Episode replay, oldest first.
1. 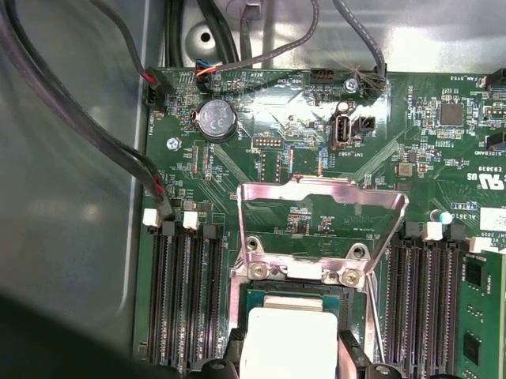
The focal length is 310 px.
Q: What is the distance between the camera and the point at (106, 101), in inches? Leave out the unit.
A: 5.5
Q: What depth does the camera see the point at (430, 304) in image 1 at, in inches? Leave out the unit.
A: 6.1
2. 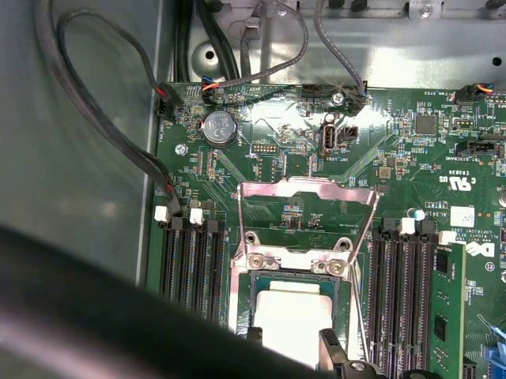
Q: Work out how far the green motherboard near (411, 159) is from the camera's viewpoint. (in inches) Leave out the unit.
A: 7.2
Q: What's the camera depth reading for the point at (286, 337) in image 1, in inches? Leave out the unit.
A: 5.3
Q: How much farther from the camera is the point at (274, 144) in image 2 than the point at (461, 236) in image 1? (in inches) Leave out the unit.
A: 2.0
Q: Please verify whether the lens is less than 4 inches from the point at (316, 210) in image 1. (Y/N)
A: N
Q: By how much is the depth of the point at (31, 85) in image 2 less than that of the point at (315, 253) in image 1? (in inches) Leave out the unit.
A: 2.5
